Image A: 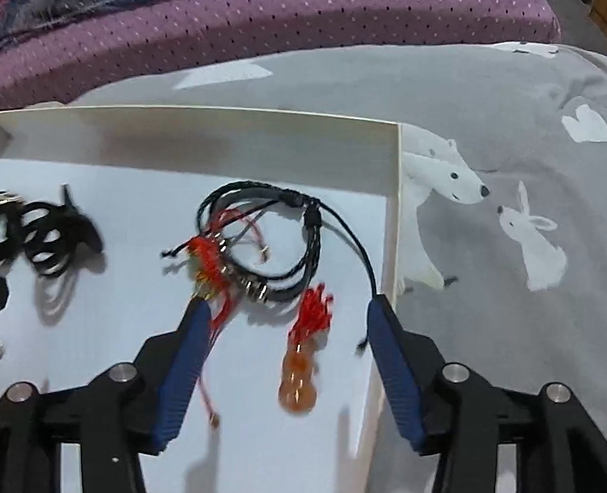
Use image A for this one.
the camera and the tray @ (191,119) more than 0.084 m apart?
yes
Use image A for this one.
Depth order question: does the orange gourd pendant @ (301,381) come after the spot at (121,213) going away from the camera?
no
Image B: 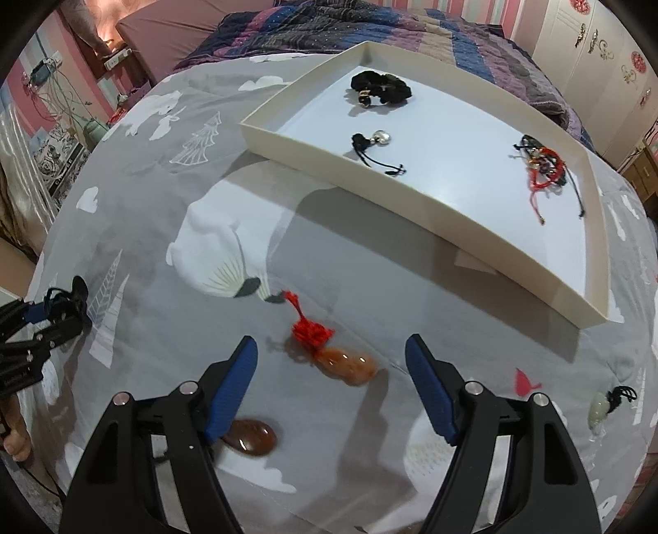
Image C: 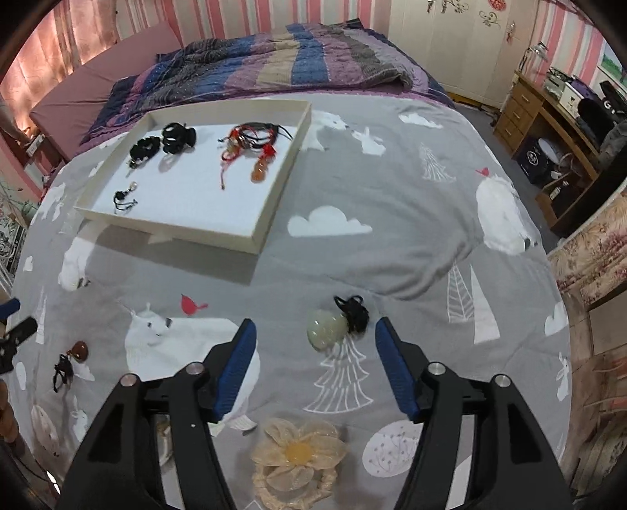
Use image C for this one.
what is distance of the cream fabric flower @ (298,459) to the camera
0.127 m
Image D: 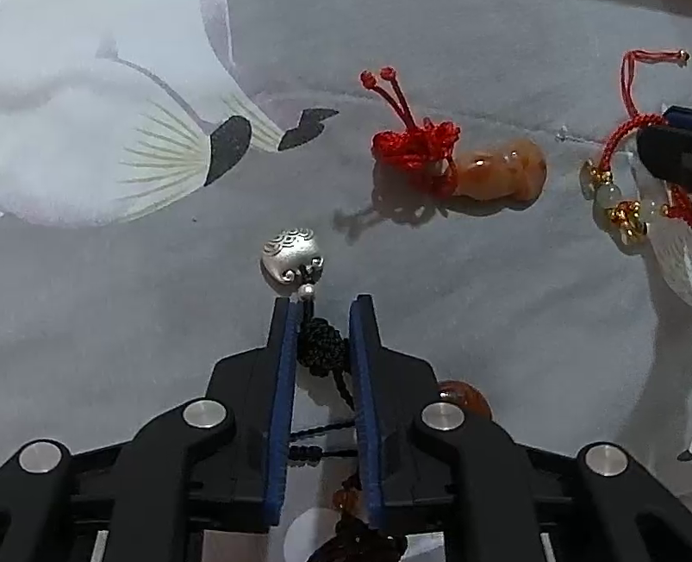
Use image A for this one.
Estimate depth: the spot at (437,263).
0.184 m
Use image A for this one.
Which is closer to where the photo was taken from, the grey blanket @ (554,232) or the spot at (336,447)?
the spot at (336,447)
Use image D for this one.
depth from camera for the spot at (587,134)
0.154 m
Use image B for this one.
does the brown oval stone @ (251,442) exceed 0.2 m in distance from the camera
no
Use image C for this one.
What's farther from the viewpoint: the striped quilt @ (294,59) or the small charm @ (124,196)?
the striped quilt
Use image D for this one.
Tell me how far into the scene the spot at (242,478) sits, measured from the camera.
0.071 m
